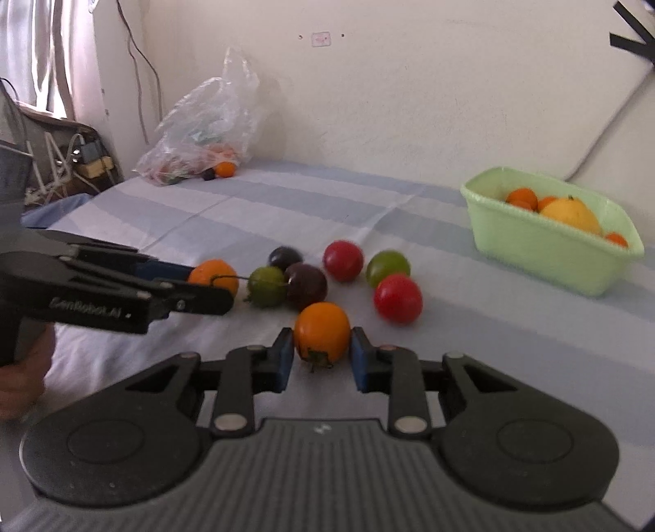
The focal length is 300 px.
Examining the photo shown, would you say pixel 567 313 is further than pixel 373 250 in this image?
No

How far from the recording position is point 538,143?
287mm

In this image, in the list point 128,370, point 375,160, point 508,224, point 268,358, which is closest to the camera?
point 268,358

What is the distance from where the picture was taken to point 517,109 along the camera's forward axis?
0.926 ft

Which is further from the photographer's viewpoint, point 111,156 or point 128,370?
point 111,156

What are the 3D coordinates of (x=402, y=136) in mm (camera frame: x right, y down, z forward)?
(113, -184, 397)

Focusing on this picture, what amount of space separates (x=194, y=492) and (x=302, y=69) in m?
0.520

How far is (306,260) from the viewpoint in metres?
0.247

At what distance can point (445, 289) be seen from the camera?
202 mm

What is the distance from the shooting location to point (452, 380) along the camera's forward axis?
0.075 metres

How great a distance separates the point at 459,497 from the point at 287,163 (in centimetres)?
54.5

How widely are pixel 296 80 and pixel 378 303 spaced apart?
1.406 feet

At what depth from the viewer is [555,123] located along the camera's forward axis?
0.259 m

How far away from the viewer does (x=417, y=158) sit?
1.321ft

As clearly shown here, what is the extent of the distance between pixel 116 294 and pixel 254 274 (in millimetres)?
94

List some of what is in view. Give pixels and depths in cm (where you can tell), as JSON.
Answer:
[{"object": "clear plastic bag", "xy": [204, 135]}, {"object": "light green basket", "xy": [544, 253], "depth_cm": 18.4}, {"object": "smaller orange fruit", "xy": [322, 335], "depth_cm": 12.9}]

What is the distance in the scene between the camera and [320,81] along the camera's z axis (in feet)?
1.365

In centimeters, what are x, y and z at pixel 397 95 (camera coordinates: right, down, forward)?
(10.3, -23.5, 36.6)
